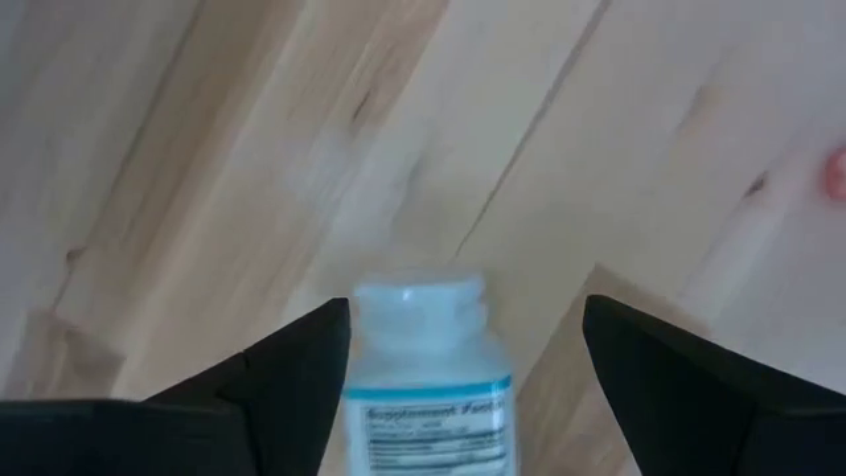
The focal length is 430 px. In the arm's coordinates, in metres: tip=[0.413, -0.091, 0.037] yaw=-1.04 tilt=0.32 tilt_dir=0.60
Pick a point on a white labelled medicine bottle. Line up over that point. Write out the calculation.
White labelled medicine bottle: pixel (427, 389)
Spot straight below the gripper: (463, 306)
Offset right in the image ~ -0.010 m
Offset up in the image ~ -0.019 m
Image right, in the arm's axes = (cos(yaw), sin(yaw)) = (cos(-1.04), sin(-1.04)) = (0.506, -0.862)
Image up, in the arm's axes = (-sin(yaw), cos(yaw)) = (0.862, 0.506)
Move = offset right * image right + offset up * image up = -0.010 * (0.506, -0.862) + (-0.019) * (0.862, 0.506) = (-0.021, -0.001) m
Goal = tip + move = (0.413, -0.091) + (-0.021, -0.001) = (0.392, -0.092) m
Distance to move = sqrt((-0.021)**2 + (-0.001)**2) = 0.021 m
Lined up already (within 0.02 m)? 0.021 >= 0.02, so no
